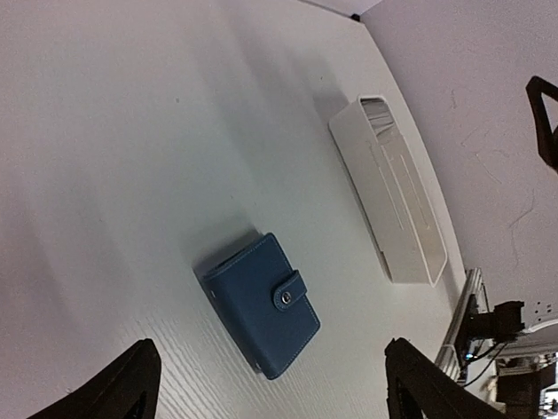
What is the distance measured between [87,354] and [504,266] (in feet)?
2.863

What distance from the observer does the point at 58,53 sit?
0.583ft

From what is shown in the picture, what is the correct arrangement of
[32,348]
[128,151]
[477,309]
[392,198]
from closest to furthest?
[32,348] < [128,151] < [392,198] < [477,309]

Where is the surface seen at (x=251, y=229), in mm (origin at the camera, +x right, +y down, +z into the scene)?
(-24, 18, 268)

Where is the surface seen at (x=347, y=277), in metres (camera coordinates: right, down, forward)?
(0.080, 0.079, 0.342)

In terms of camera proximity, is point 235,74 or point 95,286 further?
point 235,74

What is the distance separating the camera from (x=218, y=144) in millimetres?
266

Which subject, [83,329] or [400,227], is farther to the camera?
[400,227]

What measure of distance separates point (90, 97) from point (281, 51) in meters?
0.264

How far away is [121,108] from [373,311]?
359mm

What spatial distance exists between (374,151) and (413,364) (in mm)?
314

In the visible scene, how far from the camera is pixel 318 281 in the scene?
0.308m

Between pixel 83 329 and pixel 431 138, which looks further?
pixel 431 138

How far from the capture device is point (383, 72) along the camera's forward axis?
2.021 feet

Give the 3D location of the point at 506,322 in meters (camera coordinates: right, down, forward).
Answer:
(0.471, 0.234, 0.473)

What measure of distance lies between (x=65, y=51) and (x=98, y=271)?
0.179 meters

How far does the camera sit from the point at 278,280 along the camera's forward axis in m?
0.250

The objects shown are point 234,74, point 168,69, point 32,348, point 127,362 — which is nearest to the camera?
point 127,362

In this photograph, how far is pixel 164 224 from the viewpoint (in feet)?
0.706

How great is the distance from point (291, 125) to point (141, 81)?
176mm

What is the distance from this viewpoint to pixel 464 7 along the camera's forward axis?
1.634 ft

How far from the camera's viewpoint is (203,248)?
0.763 feet

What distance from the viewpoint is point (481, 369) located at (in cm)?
62.4
